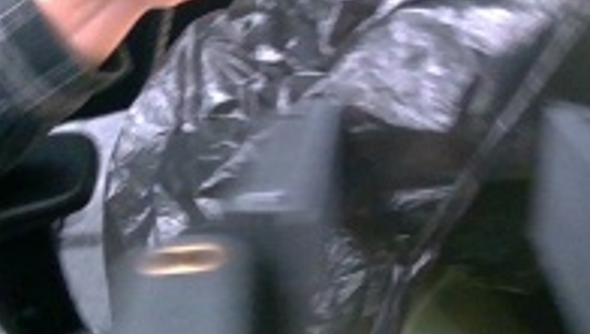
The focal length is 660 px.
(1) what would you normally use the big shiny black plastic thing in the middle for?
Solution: it looks like a plastic bag, which is normally used for holding trash or carrying things.
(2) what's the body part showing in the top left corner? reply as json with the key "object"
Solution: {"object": "hand"}
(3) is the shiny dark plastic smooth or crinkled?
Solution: crinkled
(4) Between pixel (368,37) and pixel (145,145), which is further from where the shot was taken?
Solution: Pixel (145,145).
